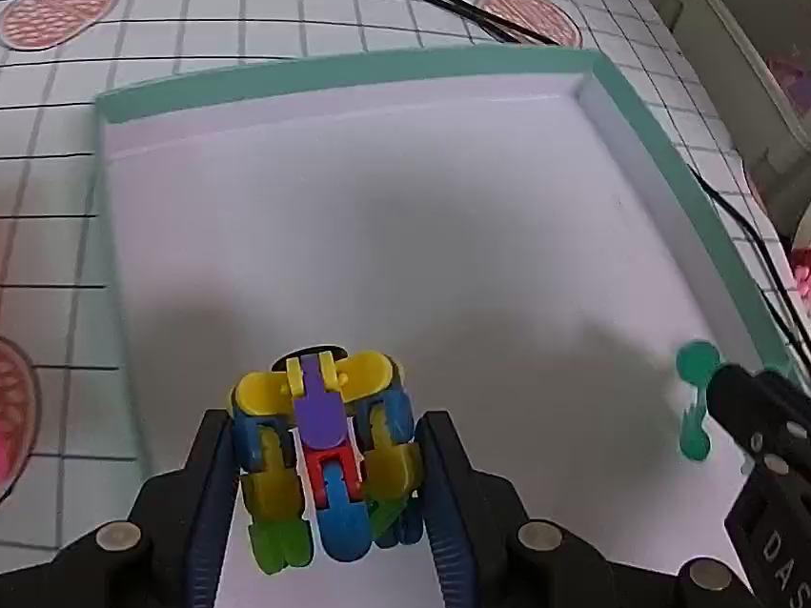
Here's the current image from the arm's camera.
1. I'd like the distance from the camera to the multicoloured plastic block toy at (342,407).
About 10.3 cm
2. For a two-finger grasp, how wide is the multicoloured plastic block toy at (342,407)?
About 3.3 cm
